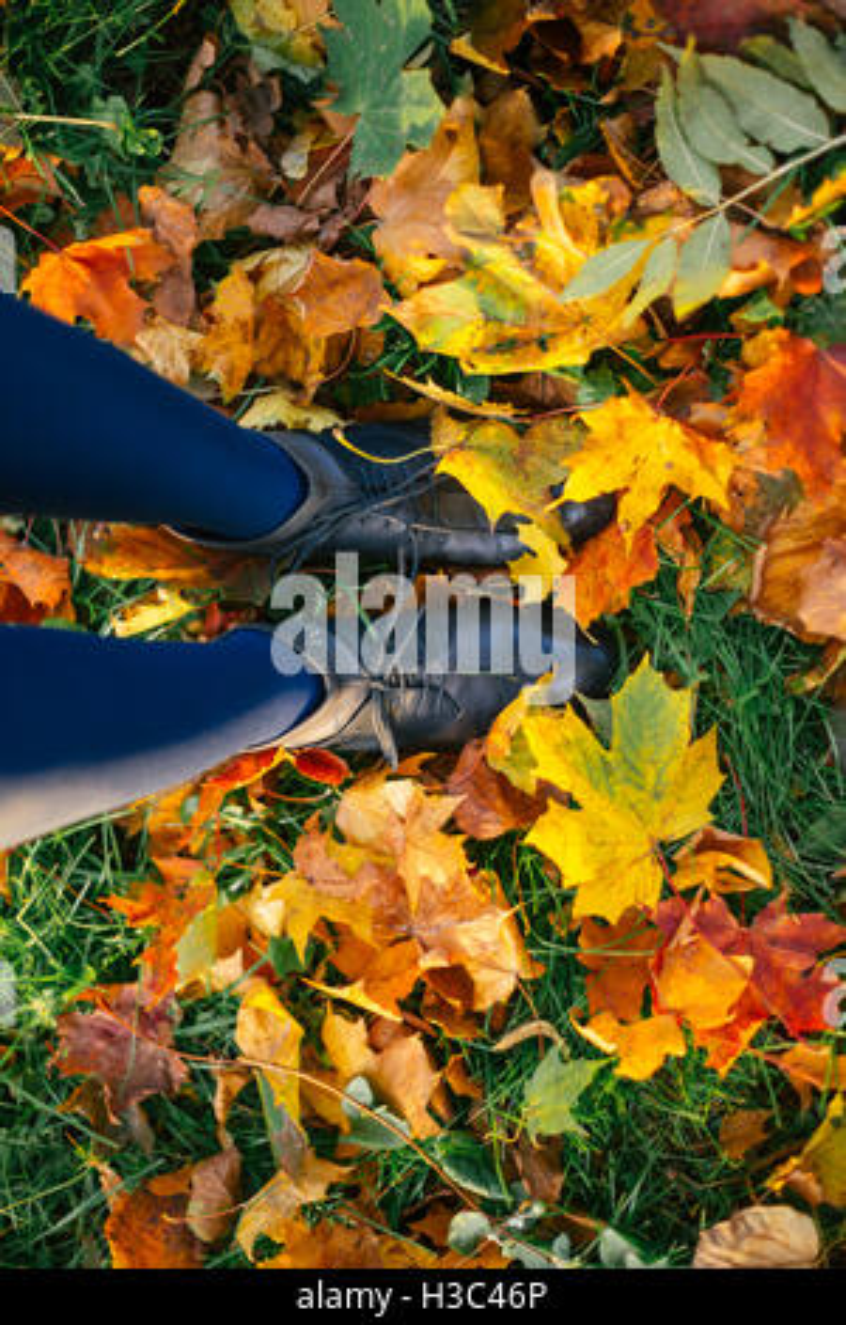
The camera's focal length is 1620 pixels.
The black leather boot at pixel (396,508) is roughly 3.0 inches across.
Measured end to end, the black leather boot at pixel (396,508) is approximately 9.9 inches.
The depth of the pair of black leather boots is 37.6 inches.
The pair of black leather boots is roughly 7.4 inches across.
